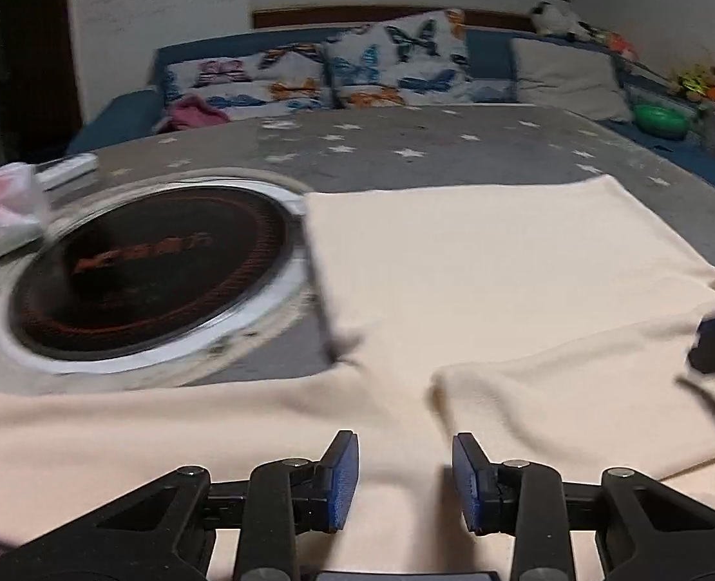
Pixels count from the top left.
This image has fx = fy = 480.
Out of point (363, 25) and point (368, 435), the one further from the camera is point (363, 25).
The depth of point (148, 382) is 8.8 inches.
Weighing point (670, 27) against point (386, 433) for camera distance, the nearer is point (386, 433).
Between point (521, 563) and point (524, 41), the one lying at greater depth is point (524, 41).
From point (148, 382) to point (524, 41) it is 90.6 inches.
